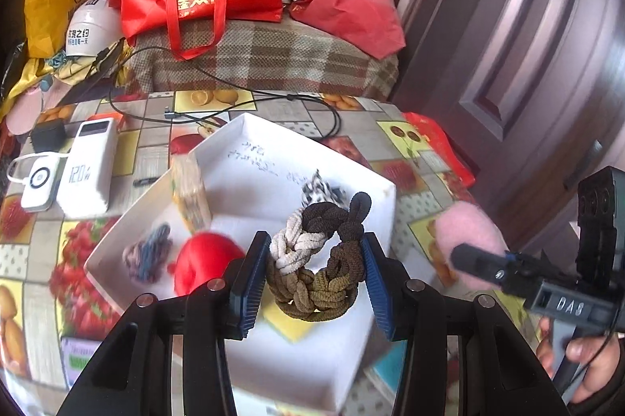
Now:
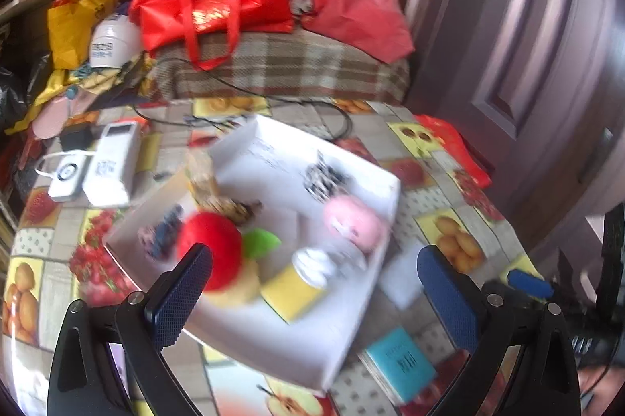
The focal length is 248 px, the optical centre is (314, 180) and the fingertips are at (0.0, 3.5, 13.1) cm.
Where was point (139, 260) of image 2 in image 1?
[124, 284]
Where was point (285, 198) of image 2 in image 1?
[277, 205]
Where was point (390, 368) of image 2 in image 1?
[395, 380]
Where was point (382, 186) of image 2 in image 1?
[377, 192]
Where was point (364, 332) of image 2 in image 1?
[370, 348]
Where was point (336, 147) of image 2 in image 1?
[327, 149]
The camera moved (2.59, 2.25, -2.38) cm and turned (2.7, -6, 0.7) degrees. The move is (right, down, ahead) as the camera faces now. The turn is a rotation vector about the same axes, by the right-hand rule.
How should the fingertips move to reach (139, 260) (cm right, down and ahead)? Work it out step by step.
Same point in image 1: (124, 284)
Lens distortion: too large to triangulate
Depth by eye ≈ 21.1 cm
Right of the camera ≈ -19.1 cm
Down from the camera ≈ 8.8 cm
Offset = (right, down, depth) − fingertips = (-19.1, 8.8, 21.1) − (0.0, 3.5, 13.1) = (-19.1, 5.3, 8.0) cm
Between the fingers? no
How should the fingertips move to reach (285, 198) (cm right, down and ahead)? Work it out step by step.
Same point in image 1: (277, 205)
Lens distortion: small
With the camera's turn undone = (277, 205) rotated by (-2.7, 6, -0.7) degrees = (303, 217)
Shift in y = 217 − 198 = 19 px
Pixels from centre = 217 − 180 = 37 px
Depth = (focal length × move down − pixels from centre × move ahead) ÷ shift = (248 × 2.25 − 37 × (-2.38)) ÷ 19 = (558 − (-88.06)) ÷ 19 = 646.06 ÷ 19 = 34.0 cm
Right of the camera = (x − centre x) × depth ÷ focal length = (285 − 314) × 34.0 ÷ 248 = -4.0 cm
Down from the camera = (y − centre y) × depth ÷ focal length = (198 − 180) × 34.0 ÷ 248 = 2.5 cm
Offset = (right, down, depth) − fingertips = (-4.0, 2.5, 34.0) − (0.0, 3.5, 13.1) = (-4.0, -1.0, 20.9) cm
Between the fingers? no
